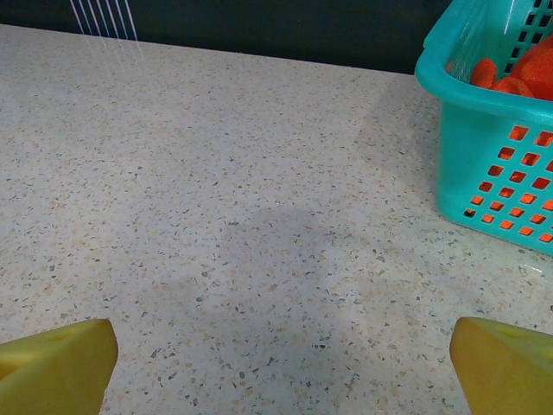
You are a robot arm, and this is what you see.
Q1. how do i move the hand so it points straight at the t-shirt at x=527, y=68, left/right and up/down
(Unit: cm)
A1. Right by 17.8 centimetres; up by 5.7 centimetres

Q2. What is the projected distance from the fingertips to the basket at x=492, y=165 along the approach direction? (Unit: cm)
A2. 10.1 centimetres

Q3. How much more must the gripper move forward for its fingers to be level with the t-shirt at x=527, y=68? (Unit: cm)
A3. 19.5 centimetres

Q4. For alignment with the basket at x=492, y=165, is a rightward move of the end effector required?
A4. Yes

